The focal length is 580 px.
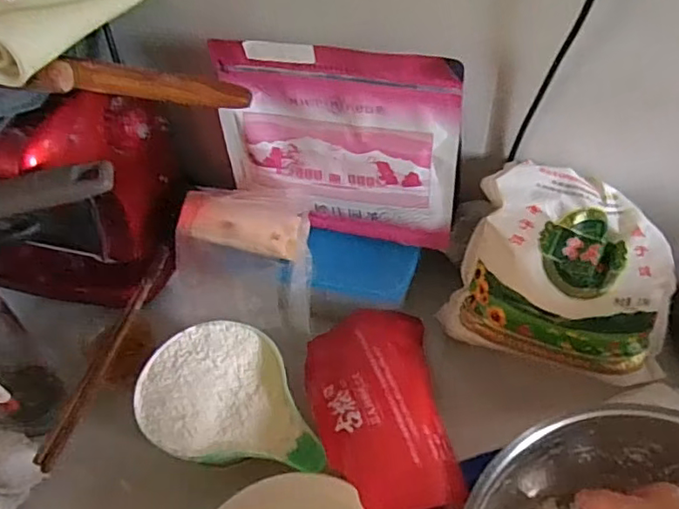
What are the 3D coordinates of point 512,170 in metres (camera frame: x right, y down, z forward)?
(0.169, -0.082, 0.557)

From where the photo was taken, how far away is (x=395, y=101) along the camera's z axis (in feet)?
1.78

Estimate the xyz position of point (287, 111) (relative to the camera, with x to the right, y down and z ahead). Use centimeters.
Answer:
(-5.1, -14.1, 58.0)

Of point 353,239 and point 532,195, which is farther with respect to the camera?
point 353,239

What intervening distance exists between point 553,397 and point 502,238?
0.728ft

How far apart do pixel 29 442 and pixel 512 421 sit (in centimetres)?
49.7

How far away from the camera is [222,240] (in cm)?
58.8

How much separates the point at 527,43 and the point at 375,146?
0.17m

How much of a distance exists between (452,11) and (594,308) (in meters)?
0.29

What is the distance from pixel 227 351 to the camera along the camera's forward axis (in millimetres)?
569

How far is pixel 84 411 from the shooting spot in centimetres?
55.9

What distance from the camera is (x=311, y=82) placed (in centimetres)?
55.4

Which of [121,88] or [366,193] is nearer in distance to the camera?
[121,88]

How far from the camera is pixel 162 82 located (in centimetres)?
49.5

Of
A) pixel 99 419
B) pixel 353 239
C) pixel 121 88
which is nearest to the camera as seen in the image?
pixel 121 88

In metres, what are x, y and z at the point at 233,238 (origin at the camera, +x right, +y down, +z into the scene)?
(-0.104, -0.016, 0.587)

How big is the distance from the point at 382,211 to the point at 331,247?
6.6 centimetres

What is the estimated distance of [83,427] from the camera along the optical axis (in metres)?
0.56

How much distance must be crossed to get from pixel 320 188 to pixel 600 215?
27.8 centimetres

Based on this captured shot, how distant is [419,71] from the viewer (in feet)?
1.69

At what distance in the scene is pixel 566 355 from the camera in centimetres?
54.3

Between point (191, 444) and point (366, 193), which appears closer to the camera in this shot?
point (191, 444)

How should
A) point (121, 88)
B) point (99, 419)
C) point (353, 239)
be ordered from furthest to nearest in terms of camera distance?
1. point (353, 239)
2. point (99, 419)
3. point (121, 88)
